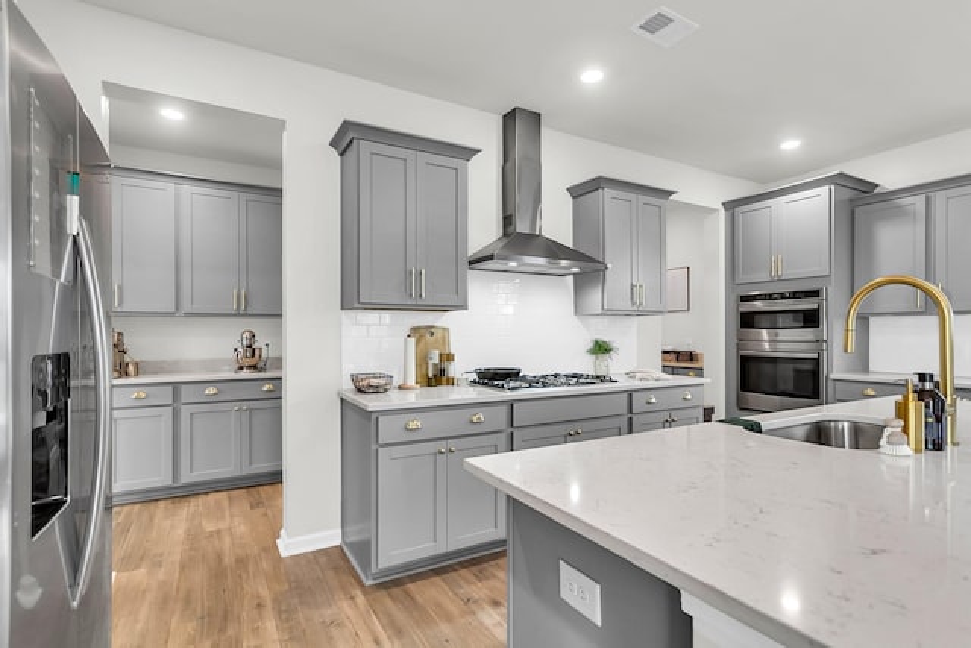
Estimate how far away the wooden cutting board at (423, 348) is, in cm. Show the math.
Edges: (429, 325), (429, 386)
True size ≈ 39.4 cm
Size in pixels = 386 - 325 = 61 px
Focal length ≈ 510 px
Depth = focal length * true size / size in pixels = 510 * 39.4 / 61 = 329.4 cm
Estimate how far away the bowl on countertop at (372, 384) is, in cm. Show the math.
Edges: (351, 383), (393, 383)
True size ≈ 23.9 cm
Size in pixels = 393 - 351 = 42 px
Depth = focal length * true size / size in pixels = 510 * 23.9 / 42 = 290.2 cm
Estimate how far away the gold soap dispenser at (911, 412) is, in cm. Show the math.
Edges: (910, 379), (910, 449)
True size ≈ 18.3 cm
Size in pixels = 449 - 379 = 70 px
Depth = focal length * true size / size in pixels = 510 * 18.3 / 70 = 133.3 cm
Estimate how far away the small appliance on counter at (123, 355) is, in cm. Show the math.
Edges: (120, 331), (120, 377)
True size ≈ 36.2 cm
Size in pixels = 377 - 331 = 46 px
Depth = focal length * true size / size in pixels = 510 * 36.2 / 46 = 401.3 cm
